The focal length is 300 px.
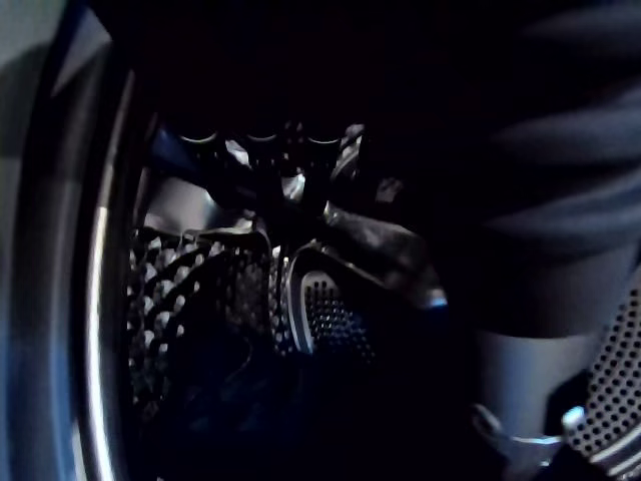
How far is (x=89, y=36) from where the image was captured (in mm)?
69

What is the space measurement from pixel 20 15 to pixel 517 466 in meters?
0.159

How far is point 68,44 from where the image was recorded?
0.226 ft

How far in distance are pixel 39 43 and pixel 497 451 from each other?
0.149 m

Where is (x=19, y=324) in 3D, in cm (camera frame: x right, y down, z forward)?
(-6.8, 1.6, 6.6)

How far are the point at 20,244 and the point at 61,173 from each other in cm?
1.8

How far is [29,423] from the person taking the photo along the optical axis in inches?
2.53

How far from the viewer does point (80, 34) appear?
0.069m

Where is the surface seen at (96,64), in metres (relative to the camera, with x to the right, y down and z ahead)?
(-0.055, -0.044, 0.072)

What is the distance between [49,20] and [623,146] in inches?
4.48

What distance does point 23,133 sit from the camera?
0.227ft

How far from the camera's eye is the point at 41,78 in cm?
6.9

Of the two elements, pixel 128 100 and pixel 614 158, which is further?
pixel 128 100

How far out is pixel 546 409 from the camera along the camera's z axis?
0.073 meters

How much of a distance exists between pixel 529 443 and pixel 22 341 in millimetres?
122

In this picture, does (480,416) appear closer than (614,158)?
No

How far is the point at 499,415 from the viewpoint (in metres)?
0.078

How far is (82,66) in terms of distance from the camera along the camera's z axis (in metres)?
0.072

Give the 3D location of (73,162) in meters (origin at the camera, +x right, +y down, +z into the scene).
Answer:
(-0.062, -0.021, 0.074)
